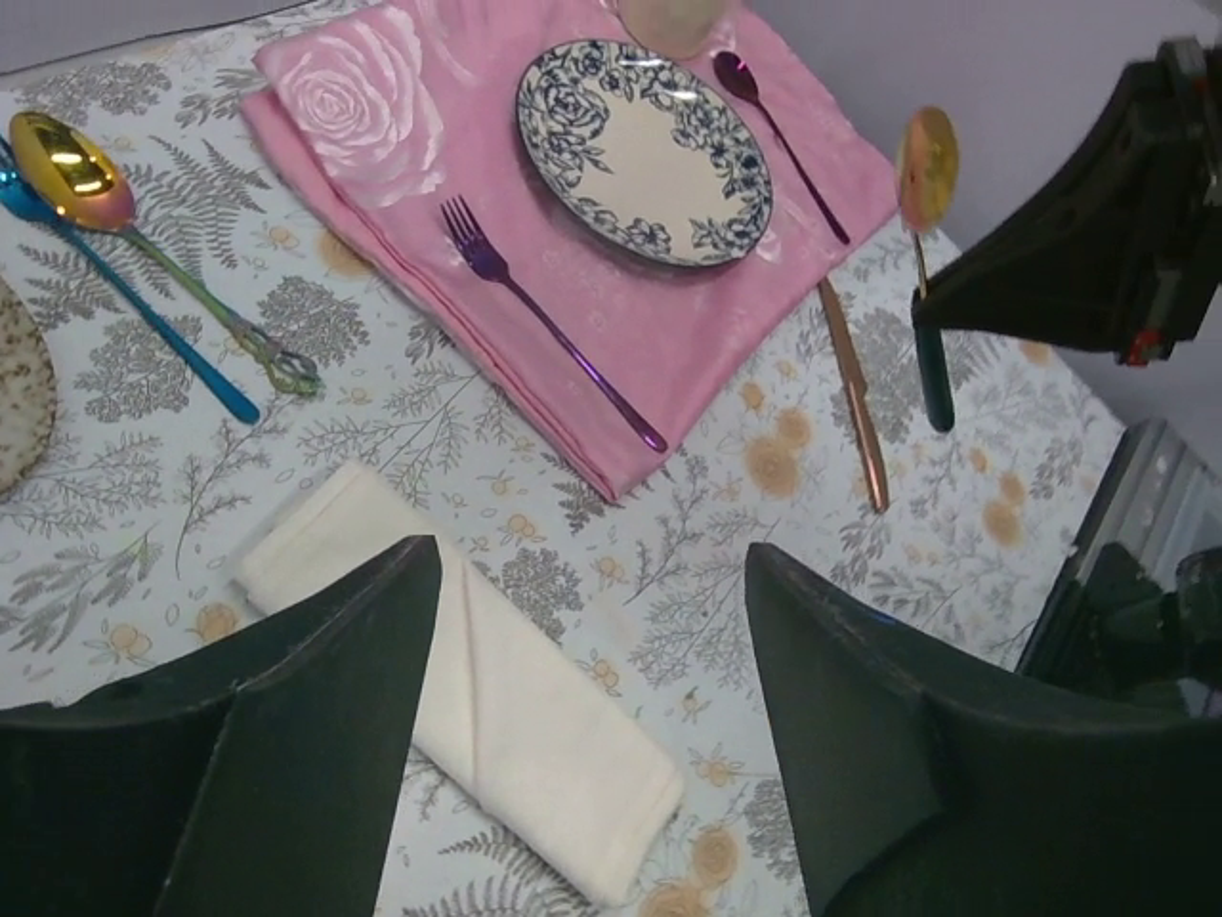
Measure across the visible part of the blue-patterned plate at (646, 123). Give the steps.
True size ≈ 21.5 cm
Edges: (525, 75), (763, 234)
Size in the image = √((763 − 525)² + (234 − 75)²) = 286 px
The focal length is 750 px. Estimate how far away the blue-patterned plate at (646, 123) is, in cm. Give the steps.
Depth = focal length × true size / size in the image = 750 × 21.5 / 286 = 56.4 cm
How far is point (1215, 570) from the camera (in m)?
0.501
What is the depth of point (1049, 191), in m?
0.301
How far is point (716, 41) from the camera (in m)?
0.685
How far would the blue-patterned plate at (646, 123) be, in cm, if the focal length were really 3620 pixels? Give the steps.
Depth = focal length × true size / size in the image = 3620 × 21.5 / 286 = 272.1 cm
